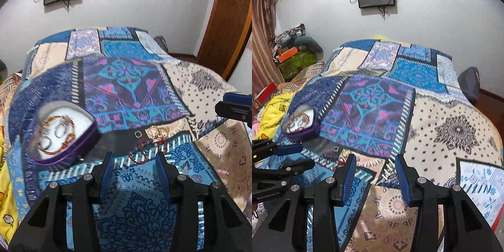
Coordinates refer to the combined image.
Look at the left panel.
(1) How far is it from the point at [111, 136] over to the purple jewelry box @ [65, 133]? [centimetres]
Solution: That's roughly 6.5 cm.
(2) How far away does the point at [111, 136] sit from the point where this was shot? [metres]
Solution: It's about 0.171 m away.
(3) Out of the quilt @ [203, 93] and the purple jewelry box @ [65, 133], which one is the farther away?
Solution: It's the quilt.
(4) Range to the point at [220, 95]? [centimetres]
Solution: Somewhere near 19.2 cm.
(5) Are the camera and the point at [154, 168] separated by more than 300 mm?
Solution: No
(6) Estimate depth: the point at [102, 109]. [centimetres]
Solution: Maybe 19.7 cm.
